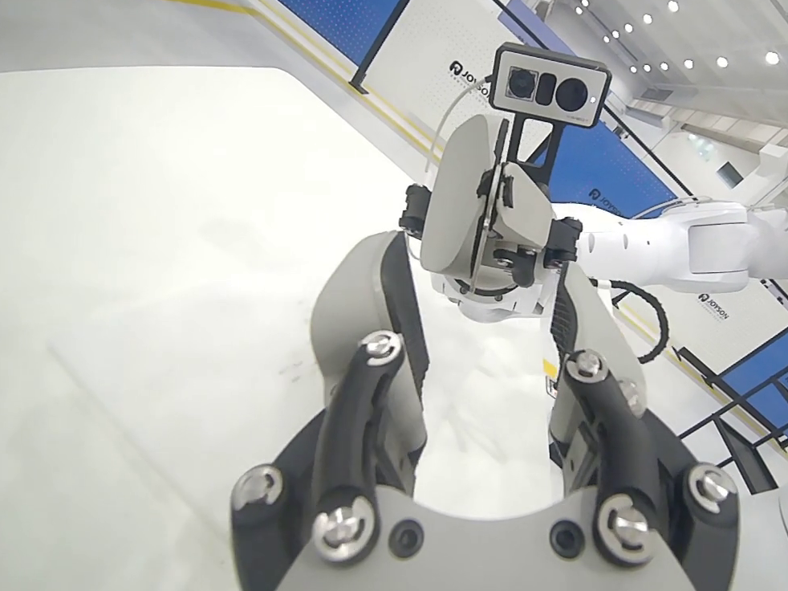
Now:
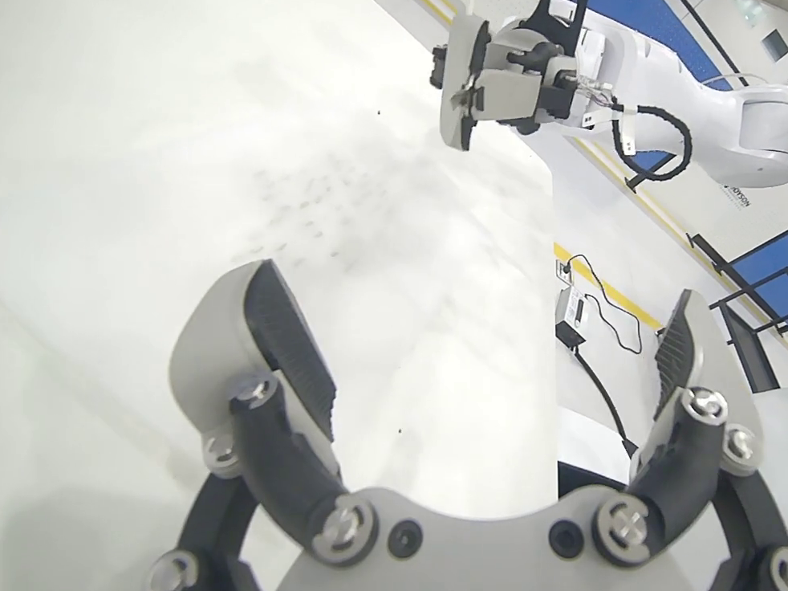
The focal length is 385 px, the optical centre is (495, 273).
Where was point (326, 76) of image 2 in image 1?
[351, 221]
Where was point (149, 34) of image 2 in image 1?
[219, 191]
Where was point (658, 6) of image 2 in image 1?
[621, 149]
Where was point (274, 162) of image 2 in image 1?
[309, 292]
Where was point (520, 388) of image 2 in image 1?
[518, 498]
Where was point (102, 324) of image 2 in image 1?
[169, 426]
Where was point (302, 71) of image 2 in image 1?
[333, 218]
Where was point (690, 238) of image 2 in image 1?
[677, 352]
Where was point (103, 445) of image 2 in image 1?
[161, 534]
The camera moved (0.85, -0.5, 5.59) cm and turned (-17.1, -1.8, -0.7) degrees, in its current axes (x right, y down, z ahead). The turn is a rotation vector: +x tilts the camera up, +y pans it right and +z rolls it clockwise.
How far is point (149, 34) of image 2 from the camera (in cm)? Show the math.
Same point in image 1: (219, 191)
Lens distortion: too large to triangulate
Estimated depth ≈ 25.4 cm
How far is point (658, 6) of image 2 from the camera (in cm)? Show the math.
Same point in image 1: (621, 149)
Lens distortion: too large to triangulate
Estimated depth ≈ 251.1 cm
